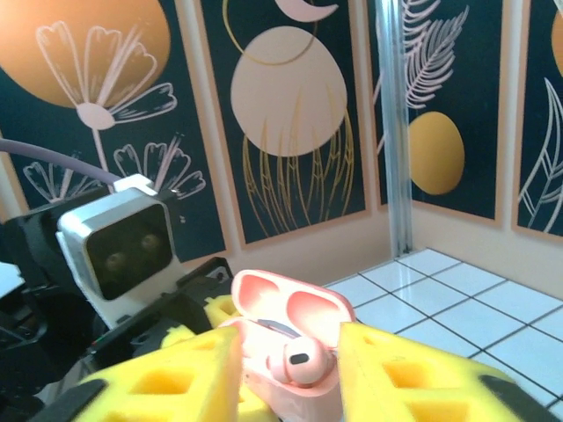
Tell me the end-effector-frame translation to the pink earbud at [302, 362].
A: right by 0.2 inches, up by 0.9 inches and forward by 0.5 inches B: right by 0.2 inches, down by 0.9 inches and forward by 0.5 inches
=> B
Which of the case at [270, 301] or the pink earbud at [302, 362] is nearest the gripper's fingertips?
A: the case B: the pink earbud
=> B
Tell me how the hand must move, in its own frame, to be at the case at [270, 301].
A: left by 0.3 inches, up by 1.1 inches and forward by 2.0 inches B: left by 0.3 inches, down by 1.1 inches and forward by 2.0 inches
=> B
